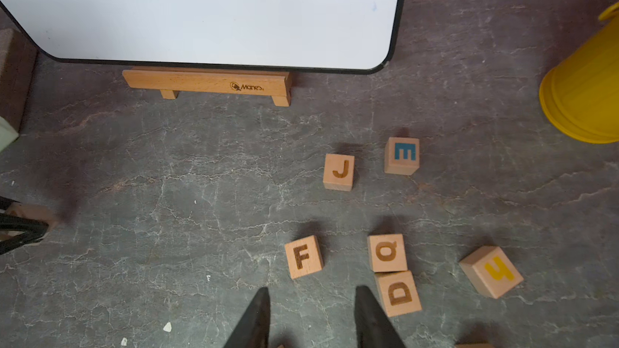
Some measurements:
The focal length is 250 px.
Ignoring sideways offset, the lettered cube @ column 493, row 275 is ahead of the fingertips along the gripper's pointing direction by 0.087 m.
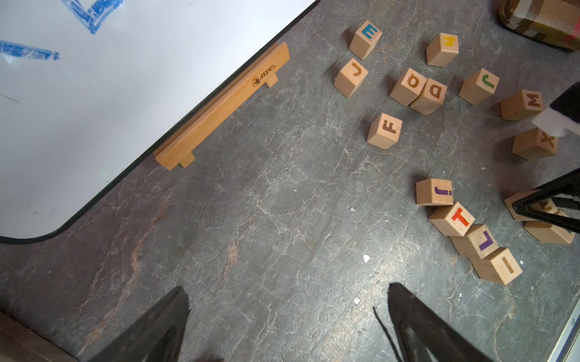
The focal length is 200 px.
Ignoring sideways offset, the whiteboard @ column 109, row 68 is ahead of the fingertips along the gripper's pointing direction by 0.117 m.
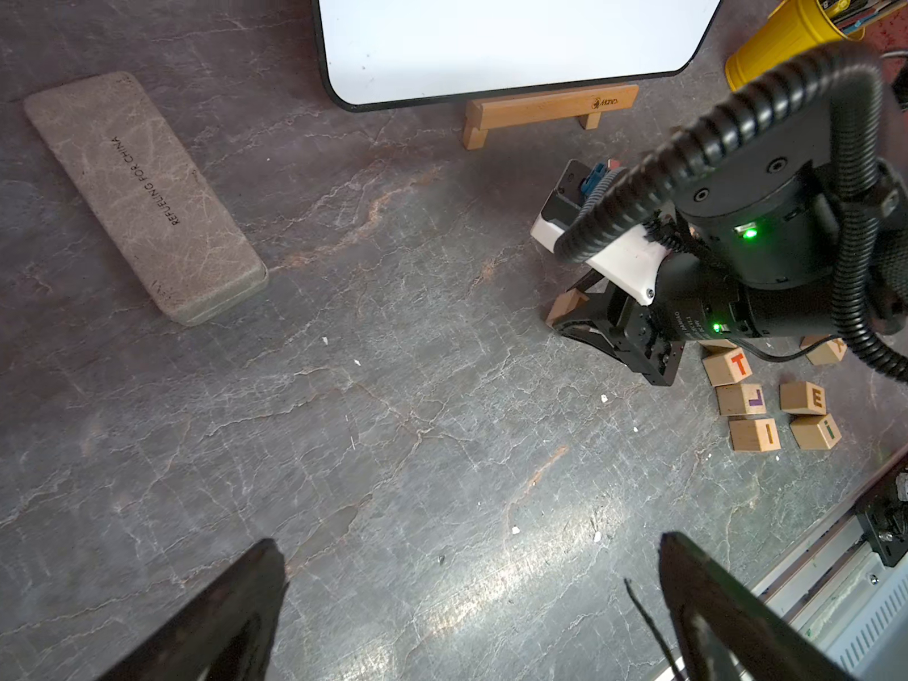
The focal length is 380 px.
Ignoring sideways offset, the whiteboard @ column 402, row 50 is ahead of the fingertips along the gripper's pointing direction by 0.275 m.
